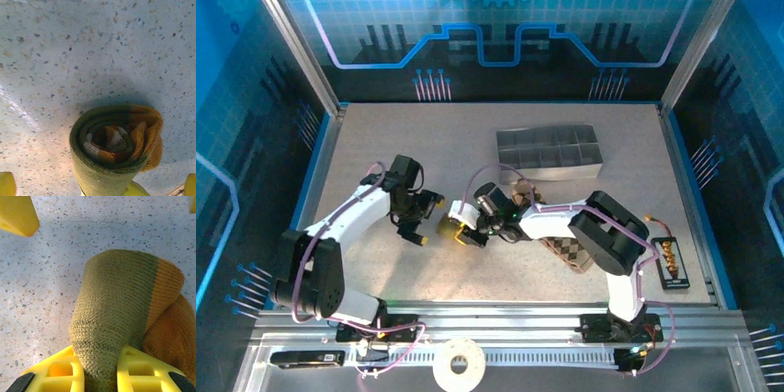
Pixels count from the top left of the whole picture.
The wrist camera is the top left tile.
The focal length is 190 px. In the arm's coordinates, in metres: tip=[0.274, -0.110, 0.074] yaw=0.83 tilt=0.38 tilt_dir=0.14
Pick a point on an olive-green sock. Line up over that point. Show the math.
Olive-green sock: at (111, 153)
Spot straight below the gripper: (73, 105)
Error right in the image ≈ 0.015 m
Error up in the image ≈ -0.011 m
Image right, in the arm's axes = (cos(yaw), sin(yaw)) = (cos(0.83), sin(0.83)) = (0.675, 0.738)
Image up, in the arm's axes = (-sin(yaw), cos(yaw)) = (-0.738, 0.675)
Move = error right * image right + error up * image up = 0.015 * (0.675, 0.738) + (-0.011) * (-0.738, 0.675) = (0.018, 0.004) m
New position = tip + move = (0.274, -0.110) + (0.018, 0.004) = (0.292, -0.106) m
Length of the move = sqrt(0.018^2 + 0.004^2) = 0.018 m
Already lined up (within 0.02 m)? 0.018 < 0.02, so yes
